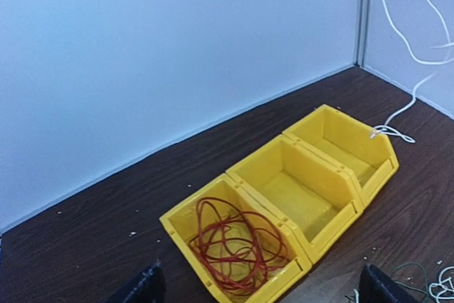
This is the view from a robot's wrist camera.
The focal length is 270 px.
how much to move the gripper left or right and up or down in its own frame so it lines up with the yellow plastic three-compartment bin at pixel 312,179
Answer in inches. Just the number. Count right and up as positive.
3.3, -5.6

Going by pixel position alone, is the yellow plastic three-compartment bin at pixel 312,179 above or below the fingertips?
above

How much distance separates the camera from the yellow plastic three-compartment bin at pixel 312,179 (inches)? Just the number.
16.8

